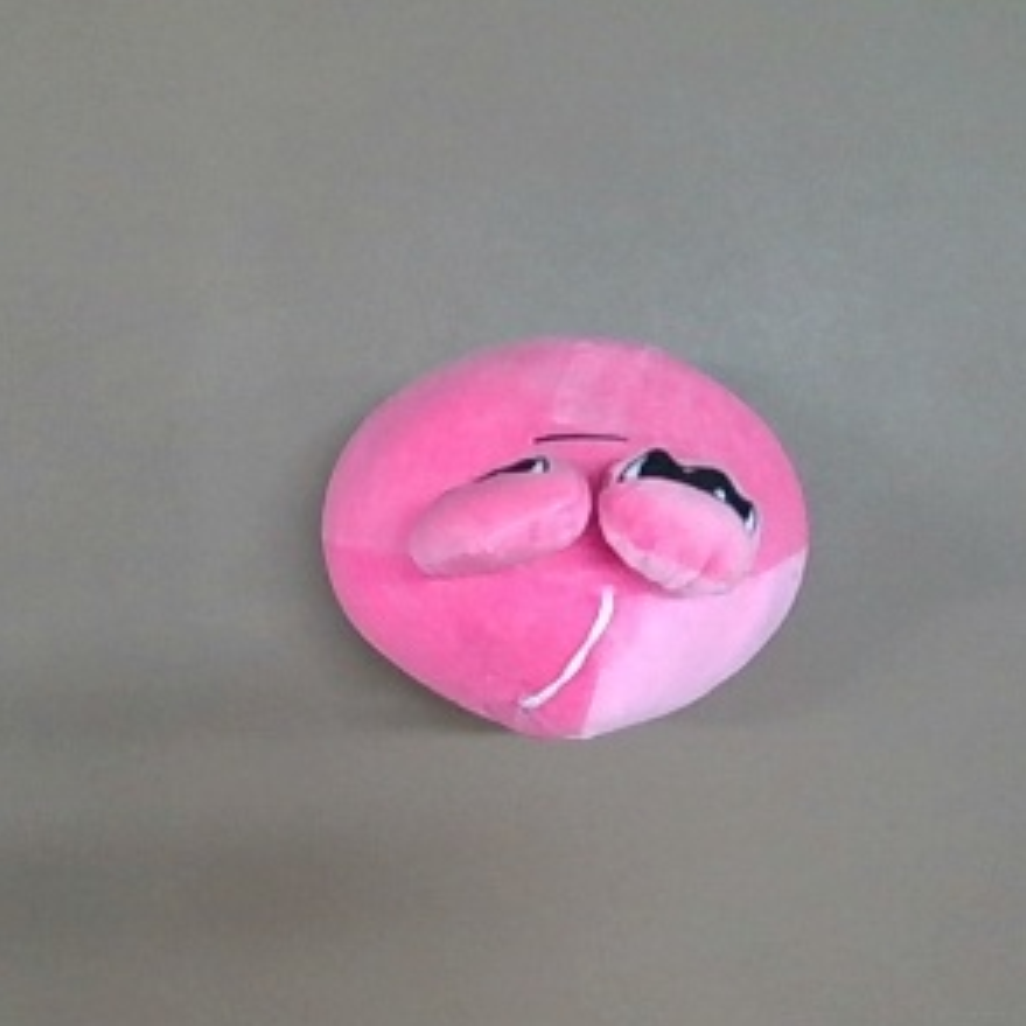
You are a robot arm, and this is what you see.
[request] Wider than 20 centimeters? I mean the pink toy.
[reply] no
